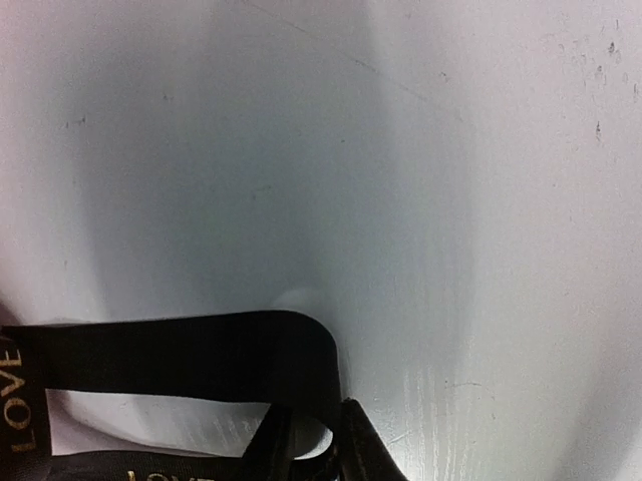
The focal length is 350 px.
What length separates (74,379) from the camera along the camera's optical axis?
0.296 ft

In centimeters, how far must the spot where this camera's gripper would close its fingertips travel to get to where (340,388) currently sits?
1.0

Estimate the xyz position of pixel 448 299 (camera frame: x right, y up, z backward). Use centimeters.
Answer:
(3.8, -1.6, -9.1)

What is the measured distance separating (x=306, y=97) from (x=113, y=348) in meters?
0.089

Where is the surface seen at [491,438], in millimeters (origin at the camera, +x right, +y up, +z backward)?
(67, -75, -105)

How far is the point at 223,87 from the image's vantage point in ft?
0.252

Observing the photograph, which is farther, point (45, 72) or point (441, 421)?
point (441, 421)

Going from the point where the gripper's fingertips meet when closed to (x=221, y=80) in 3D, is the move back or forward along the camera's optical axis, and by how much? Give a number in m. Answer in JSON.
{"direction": "back", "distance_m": 0.018}

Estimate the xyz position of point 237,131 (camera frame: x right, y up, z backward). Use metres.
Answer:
(-0.018, 0.026, -0.079)

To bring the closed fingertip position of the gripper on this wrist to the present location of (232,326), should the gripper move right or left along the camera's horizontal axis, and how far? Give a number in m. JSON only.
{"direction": "left", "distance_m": 0.024}

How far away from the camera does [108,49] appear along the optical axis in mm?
72

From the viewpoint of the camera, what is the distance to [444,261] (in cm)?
8.8

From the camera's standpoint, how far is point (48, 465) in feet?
0.287

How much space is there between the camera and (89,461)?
0.093 m

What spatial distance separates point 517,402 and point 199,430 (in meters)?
0.111

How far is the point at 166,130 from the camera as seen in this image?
7.8 cm

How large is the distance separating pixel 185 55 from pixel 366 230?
64 mm

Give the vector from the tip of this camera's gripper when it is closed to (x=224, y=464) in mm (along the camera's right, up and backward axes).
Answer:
(-33, -25, -5)

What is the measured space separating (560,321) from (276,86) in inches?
4.50

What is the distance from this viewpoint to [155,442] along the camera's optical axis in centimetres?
9.8

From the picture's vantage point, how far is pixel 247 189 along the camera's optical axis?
0.270ft

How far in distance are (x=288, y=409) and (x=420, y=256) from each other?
0.055 meters
